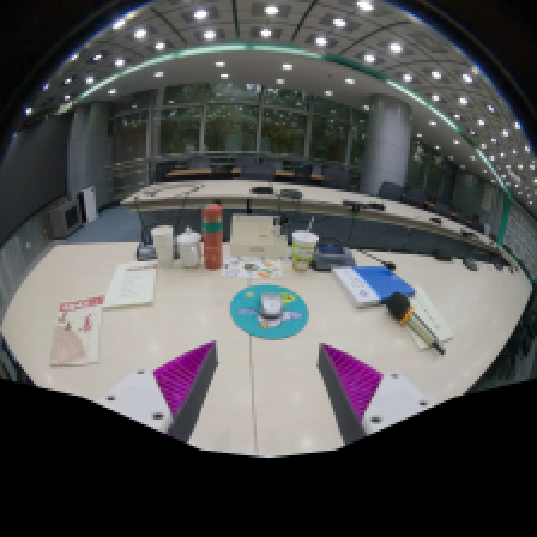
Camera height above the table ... 40.4 centimetres
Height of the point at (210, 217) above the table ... 19.1 centimetres
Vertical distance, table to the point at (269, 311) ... 2.5 centimetres
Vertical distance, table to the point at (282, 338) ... 0.0 centimetres
